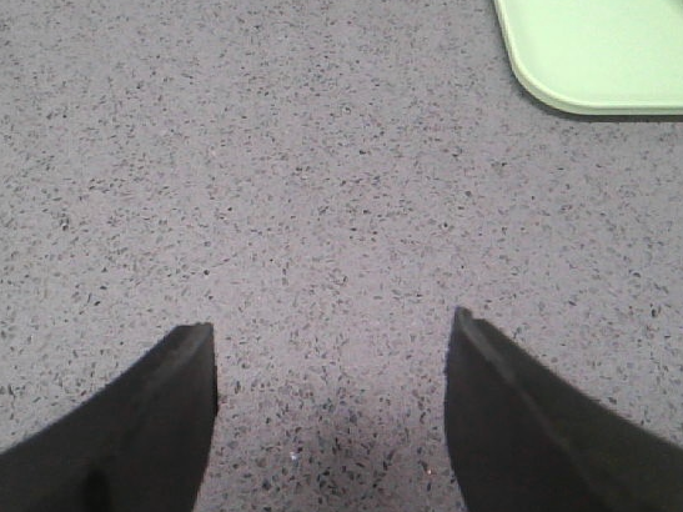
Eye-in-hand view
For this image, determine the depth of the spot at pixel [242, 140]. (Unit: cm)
28.6 centimeters, roughly.
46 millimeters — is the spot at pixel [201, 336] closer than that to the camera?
no
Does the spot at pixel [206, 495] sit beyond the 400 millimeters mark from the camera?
no
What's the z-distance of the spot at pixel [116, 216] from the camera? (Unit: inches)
10.3 inches or so.
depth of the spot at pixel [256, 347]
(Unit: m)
0.237 meters or so.
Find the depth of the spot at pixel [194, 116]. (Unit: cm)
I'd estimate 29.1 centimeters.
